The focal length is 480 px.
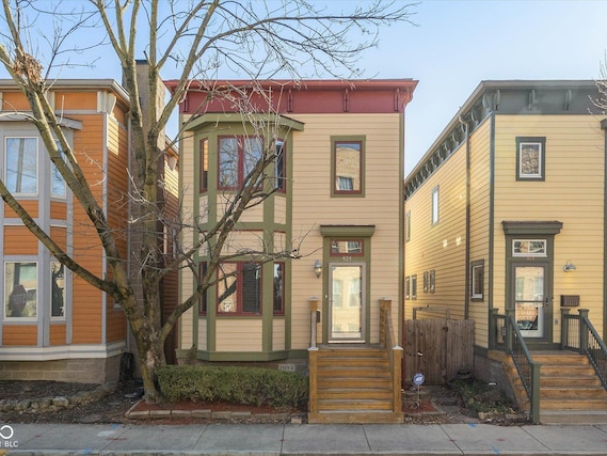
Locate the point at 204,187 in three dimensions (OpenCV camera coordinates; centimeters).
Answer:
(-241, -98, 1169)

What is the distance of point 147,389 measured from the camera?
375 inches

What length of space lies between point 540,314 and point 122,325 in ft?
34.3

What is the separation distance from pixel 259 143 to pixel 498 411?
773 centimetres

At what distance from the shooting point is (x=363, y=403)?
919 centimetres

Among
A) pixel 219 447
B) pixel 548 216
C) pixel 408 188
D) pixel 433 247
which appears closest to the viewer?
pixel 219 447

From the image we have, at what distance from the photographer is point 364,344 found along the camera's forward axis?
11553 mm

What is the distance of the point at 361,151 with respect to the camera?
11.8m

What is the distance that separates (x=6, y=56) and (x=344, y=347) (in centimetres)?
886

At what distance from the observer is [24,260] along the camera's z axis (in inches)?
447

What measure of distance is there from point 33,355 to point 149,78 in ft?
22.7

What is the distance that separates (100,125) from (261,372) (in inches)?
281

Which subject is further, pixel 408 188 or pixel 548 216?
pixel 408 188

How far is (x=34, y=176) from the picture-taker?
11.5 meters

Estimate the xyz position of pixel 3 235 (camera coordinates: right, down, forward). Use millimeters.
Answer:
(-7013, 174, 11329)

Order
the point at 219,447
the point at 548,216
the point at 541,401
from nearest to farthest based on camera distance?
the point at 219,447 → the point at 541,401 → the point at 548,216

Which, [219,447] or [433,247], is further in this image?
[433,247]

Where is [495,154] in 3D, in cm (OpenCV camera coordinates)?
(453, -174, 1129)

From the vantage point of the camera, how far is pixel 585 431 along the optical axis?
8471 mm

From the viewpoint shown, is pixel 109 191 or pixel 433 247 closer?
pixel 109 191

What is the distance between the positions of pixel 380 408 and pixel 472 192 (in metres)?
6.49

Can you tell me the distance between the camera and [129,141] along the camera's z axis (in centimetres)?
1302

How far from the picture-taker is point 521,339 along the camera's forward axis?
9.86 metres
